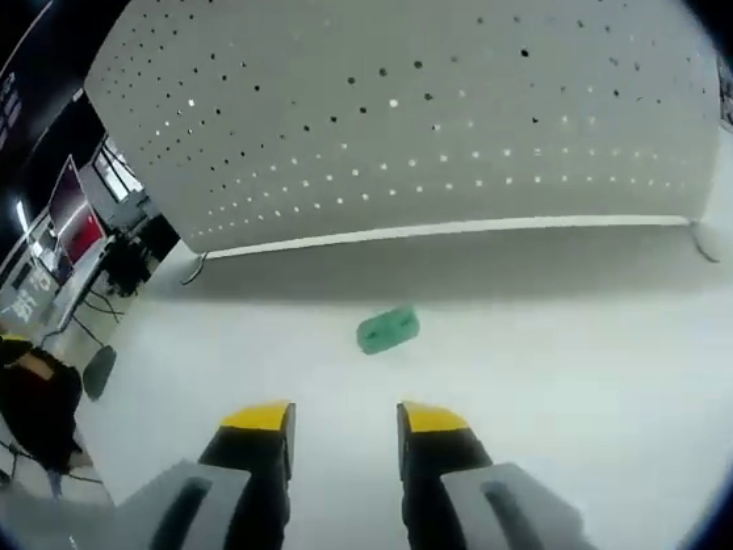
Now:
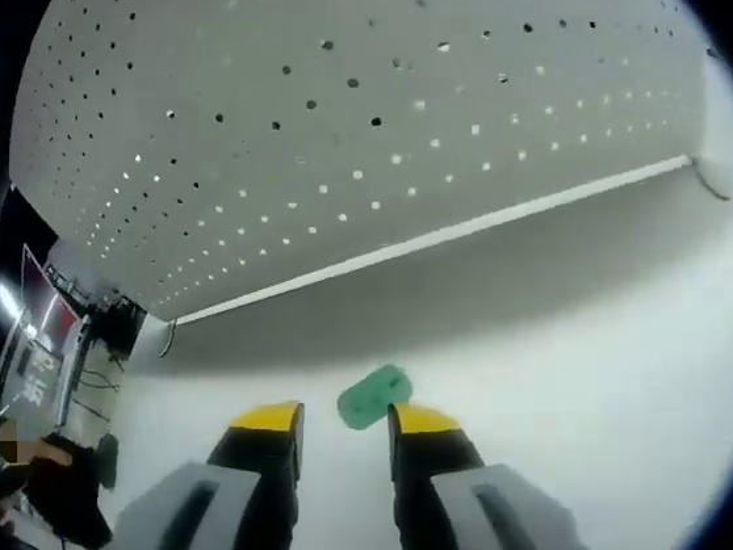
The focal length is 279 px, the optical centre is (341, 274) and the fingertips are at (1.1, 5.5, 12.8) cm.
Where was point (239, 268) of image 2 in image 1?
[274, 218]
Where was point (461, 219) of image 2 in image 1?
[476, 218]
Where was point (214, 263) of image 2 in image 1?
[253, 210]
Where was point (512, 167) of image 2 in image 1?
[528, 186]
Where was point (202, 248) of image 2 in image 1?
[247, 195]
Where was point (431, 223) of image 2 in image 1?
[453, 215]
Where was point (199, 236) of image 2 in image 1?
[246, 185]
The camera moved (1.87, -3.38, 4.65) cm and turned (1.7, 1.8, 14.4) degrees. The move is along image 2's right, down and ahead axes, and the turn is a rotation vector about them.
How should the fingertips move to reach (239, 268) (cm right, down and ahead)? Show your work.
Match in image 1: (274, 218)
Lens distortion: too large to triangulate
Depth by eye: about 24.2 cm
Right of the camera: about -9.3 cm
Down from the camera: about -0.5 cm
From the fingertips = (right, down, depth) - fingertips = (-9.3, -0.5, 24.2) - (1.1, 5.5, 12.8) = (-10.4, -6.0, 11.4) cm
Would the fingertips close on that exact spot? no
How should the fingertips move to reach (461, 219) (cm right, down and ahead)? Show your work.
Match in image 1: (476, 218)
Lens distortion: too large to triangulate
Depth by eye: about 18.0 cm
Right of the camera: about 8.4 cm
Down from the camera: about -3.8 cm
From the fingertips = (right, down, depth) - fingertips = (8.4, -3.8, 18.0) - (1.1, 5.5, 12.8) = (7.3, -9.3, 5.2) cm
Would the fingertips close on that exact spot? no
